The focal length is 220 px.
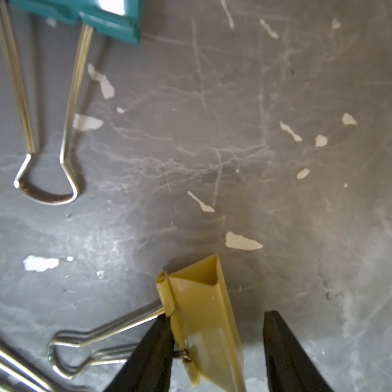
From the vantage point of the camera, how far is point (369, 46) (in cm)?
7.5

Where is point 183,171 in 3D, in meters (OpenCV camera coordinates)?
(-0.004, -0.009, 0.084)

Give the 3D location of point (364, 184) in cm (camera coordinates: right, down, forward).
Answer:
(7.1, -0.5, 8.7)

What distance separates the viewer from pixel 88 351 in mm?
101

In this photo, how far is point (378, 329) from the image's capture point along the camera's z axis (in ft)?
0.34

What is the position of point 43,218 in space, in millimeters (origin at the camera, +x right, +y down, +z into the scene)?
(-56, 8, 87)

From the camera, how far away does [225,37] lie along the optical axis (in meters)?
0.07

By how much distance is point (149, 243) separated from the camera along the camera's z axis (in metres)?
0.09

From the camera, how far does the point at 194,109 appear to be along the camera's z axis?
79 mm

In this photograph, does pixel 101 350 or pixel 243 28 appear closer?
pixel 243 28

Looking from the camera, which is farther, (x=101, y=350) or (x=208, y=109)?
(x=101, y=350)

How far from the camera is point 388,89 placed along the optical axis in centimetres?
7.8

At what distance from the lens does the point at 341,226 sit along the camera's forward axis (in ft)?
0.30

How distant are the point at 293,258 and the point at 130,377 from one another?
72mm

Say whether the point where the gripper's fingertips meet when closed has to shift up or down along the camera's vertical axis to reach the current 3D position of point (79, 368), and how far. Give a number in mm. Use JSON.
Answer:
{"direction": "down", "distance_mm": 21}

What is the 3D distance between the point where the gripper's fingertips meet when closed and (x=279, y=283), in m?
0.03

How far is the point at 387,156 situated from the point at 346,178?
1.9 cm

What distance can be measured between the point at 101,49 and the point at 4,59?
0.03 metres

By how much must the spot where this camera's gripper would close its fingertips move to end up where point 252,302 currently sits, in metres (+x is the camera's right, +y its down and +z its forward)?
(0.016, -0.006, 0.003)

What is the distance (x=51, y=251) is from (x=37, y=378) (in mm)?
58

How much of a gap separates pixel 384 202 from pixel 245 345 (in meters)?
0.09

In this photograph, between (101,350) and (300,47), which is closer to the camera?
(300,47)

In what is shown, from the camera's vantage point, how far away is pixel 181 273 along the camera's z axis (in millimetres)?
92

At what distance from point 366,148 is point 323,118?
22 millimetres

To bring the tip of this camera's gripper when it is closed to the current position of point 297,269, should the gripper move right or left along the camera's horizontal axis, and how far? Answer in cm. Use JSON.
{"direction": "right", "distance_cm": 3.6}
